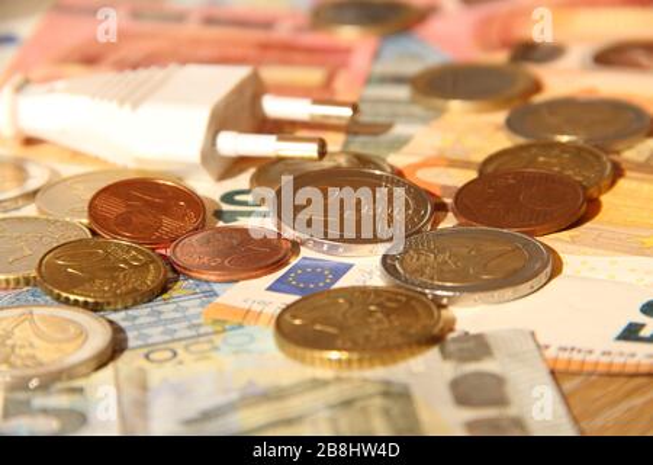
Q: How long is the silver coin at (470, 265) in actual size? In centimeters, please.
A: 2.5
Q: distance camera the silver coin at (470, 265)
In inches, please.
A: 11.2
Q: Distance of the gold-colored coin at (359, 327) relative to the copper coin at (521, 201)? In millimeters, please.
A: 51
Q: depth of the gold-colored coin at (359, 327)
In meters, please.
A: 0.268
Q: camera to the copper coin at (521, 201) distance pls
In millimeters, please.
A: 308
